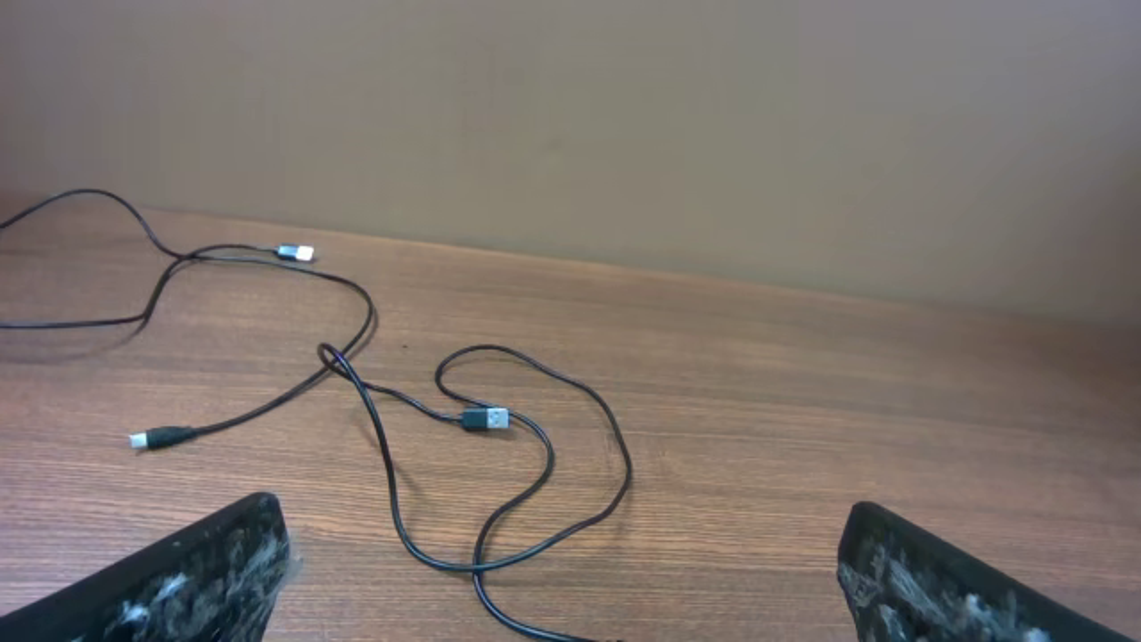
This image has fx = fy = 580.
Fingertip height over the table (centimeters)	17.6
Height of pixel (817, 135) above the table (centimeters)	16.7
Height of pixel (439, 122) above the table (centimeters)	12.1
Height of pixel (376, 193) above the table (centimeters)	4.0
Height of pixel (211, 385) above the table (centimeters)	0.0
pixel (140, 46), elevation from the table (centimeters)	14.8
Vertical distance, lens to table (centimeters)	25.1
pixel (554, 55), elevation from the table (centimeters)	19.8
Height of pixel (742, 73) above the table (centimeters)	21.2
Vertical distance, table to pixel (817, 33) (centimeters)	25.8
